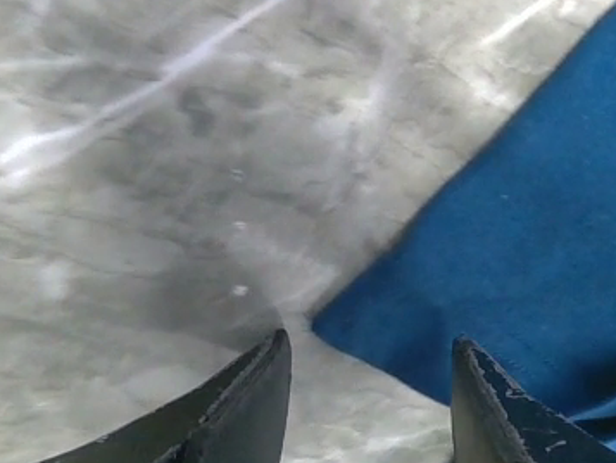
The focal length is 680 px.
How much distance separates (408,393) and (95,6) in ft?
0.382

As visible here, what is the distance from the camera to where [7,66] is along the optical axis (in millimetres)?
108

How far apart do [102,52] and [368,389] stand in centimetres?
10.1

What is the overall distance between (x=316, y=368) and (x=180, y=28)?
0.083 meters

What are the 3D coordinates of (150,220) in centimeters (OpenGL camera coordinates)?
(-2.8, 0.2, -12.8)

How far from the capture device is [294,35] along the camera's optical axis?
0.117m

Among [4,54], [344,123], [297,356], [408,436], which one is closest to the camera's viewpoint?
[4,54]

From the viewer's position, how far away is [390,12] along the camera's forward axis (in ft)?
0.393

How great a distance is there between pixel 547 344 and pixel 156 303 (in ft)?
0.316

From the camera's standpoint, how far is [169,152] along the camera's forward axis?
12.2 centimetres

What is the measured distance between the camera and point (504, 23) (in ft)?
0.415

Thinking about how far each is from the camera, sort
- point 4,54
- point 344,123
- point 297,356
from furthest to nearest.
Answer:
point 297,356 → point 344,123 → point 4,54

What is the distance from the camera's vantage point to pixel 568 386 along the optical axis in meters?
0.172

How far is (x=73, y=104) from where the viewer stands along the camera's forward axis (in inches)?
4.47

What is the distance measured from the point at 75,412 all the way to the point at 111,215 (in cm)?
4.7

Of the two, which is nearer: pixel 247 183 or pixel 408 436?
pixel 247 183

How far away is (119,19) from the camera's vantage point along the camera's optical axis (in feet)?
0.357

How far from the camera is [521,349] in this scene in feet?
0.545

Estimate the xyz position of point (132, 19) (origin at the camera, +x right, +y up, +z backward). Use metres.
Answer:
(-0.027, 0.032, -0.109)

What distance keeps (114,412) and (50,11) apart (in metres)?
0.083

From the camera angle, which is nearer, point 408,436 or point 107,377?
point 107,377

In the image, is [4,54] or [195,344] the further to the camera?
[195,344]

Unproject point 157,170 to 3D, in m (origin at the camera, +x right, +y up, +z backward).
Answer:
(-0.026, 0.011, -0.123)
